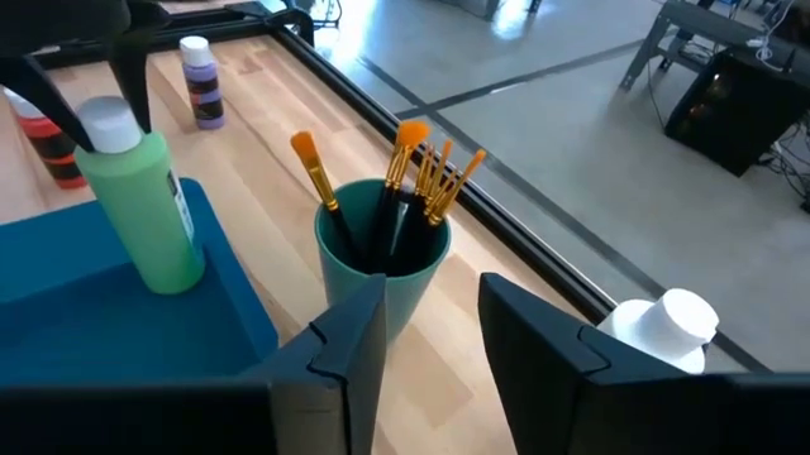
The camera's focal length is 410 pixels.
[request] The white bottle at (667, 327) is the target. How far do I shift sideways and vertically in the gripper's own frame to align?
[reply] right by 4.6 in; down by 2.4 in
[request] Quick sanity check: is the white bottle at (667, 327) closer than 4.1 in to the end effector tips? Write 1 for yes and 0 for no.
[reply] 0
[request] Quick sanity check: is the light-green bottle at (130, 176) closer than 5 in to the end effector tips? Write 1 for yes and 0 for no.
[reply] 0
